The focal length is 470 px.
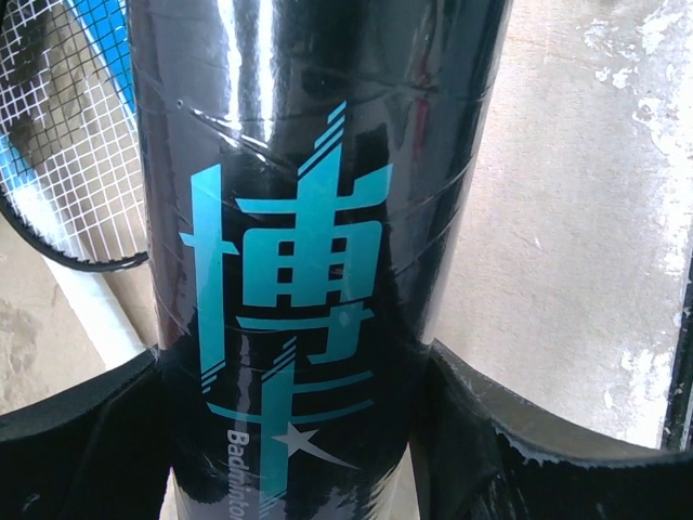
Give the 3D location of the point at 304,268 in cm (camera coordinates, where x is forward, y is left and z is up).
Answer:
(7.4, 0.7, -0.1)

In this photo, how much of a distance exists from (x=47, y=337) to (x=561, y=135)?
0.37 metres

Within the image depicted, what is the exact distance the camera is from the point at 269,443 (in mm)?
90

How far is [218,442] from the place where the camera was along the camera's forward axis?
0.09 metres

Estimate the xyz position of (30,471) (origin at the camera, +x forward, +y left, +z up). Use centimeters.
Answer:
(6.4, 4.5, -3.0)

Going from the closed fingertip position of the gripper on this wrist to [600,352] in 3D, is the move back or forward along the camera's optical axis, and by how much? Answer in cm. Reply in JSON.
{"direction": "forward", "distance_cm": 7.7}

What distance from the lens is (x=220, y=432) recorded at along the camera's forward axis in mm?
91

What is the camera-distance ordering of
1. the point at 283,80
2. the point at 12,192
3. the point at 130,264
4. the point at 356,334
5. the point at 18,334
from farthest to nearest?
the point at 18,334
the point at 12,192
the point at 130,264
the point at 356,334
the point at 283,80

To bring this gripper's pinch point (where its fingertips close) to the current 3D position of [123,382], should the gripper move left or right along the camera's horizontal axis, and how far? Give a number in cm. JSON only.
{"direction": "left", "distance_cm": 3.5}

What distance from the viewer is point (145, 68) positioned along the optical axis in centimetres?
6.9

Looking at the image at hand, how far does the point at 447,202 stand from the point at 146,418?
8.2 cm

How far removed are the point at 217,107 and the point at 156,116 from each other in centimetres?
1.3

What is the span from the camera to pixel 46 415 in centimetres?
7.8

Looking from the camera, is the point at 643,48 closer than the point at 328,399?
No

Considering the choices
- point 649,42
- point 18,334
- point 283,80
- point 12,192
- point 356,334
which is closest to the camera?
point 283,80

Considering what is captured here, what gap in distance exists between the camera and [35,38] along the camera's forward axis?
29.6 centimetres

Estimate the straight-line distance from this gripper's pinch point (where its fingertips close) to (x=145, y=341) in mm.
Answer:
207

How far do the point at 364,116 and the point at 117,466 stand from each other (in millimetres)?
82

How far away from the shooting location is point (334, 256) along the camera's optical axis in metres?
0.07

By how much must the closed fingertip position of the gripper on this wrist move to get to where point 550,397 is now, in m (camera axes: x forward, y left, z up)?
(0.085, -0.114, -0.042)

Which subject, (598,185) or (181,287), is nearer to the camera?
(181,287)

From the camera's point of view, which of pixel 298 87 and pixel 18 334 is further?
pixel 18 334

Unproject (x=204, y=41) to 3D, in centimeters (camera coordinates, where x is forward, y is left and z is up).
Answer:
(6.2, 1.9, 2.9)

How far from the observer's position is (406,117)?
6.8 cm

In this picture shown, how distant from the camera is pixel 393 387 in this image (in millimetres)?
95

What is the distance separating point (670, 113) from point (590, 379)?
0.422ft

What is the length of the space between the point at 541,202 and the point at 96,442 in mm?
216
